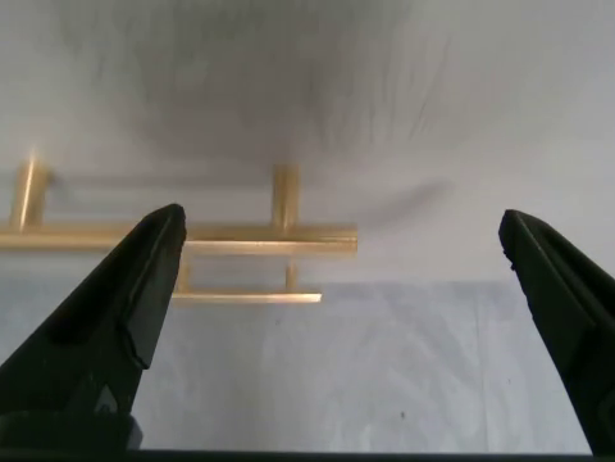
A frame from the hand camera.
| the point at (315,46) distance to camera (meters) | 0.12 |
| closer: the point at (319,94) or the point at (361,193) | point at (319,94) |
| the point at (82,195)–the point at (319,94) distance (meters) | 0.15 |
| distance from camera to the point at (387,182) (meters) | 0.22 |
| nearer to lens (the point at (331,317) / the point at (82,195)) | point at (82,195) |
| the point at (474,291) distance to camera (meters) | 0.59 |
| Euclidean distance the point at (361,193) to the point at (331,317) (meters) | 0.37 |
